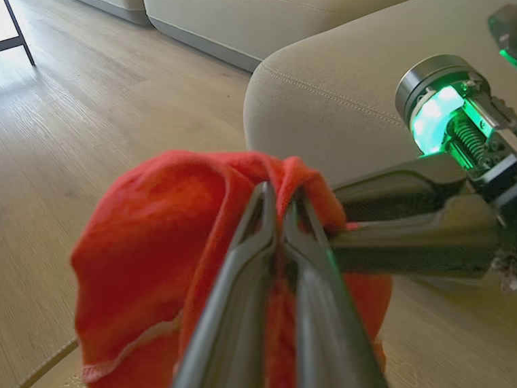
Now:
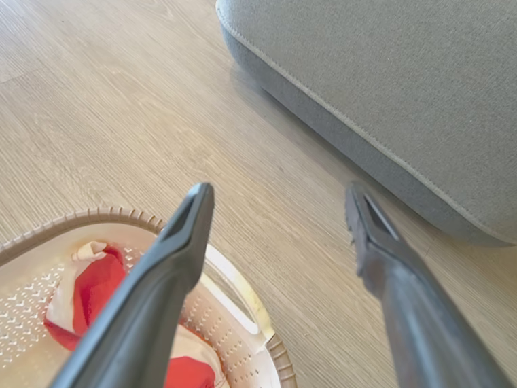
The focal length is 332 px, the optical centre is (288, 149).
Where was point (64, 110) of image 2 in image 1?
hidden
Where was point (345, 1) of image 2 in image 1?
[308, 139]
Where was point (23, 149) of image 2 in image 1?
hidden
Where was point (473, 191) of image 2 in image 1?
hidden
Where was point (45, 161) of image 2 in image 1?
hidden
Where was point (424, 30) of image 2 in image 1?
[352, 151]
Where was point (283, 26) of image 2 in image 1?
[281, 156]
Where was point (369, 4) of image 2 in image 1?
[320, 140]
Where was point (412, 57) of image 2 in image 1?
[351, 167]
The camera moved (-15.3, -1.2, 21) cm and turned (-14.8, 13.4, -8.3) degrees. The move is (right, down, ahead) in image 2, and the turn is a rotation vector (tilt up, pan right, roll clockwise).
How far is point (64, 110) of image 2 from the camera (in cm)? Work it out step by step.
Same point in image 1: hidden, so can't triangulate
Estimated depth ≈ 46.8 cm
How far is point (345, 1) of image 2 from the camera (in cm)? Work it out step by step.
Same point in image 1: (308, 139)
Lens distortion: small
Corrected for the turn = (308, 139) rotated by (14.8, -13.4, 8.3) degrees = (237, 47)
Disparity in x = 237 - 345 = -108 px
Pixels from centre = 237 - 288 = -51 px
Depth = (focal length * move right - pixels from centre * move ahead) / disparity = (332 * (-15.3) - (-51) * 21) / (-108) = (-5079.6 - (-1071)) / (-108) = -4008.6 / (-108) = 37.1 cm
